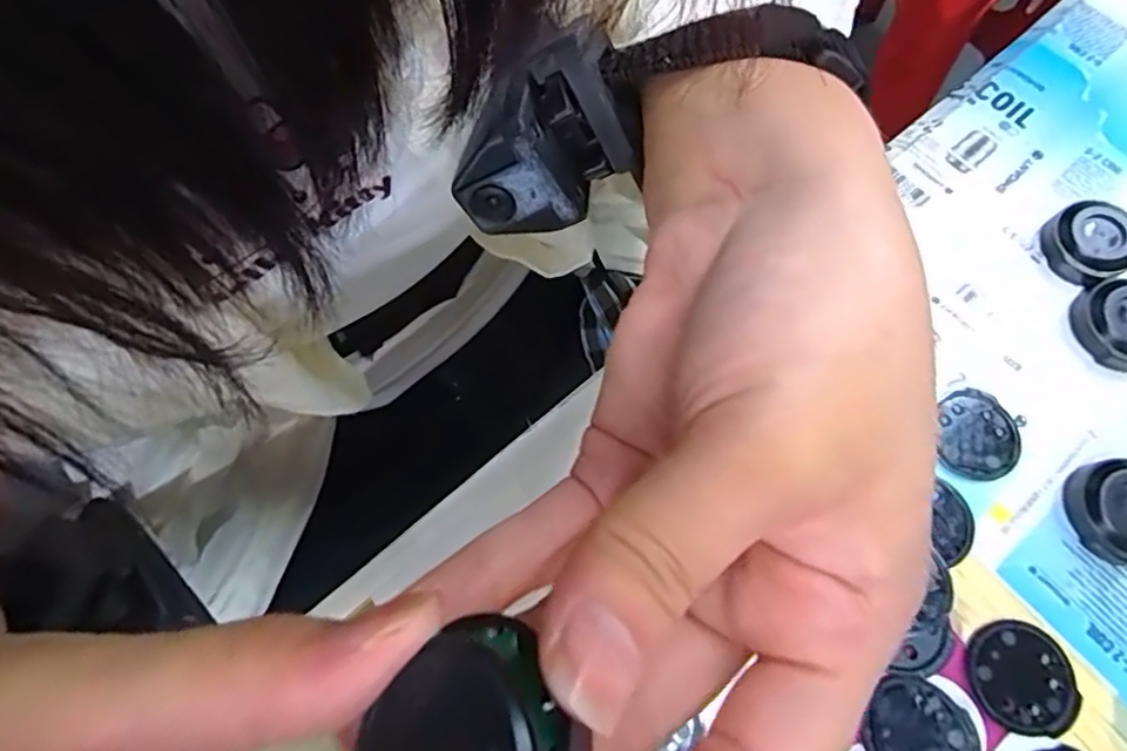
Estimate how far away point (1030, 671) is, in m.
0.200
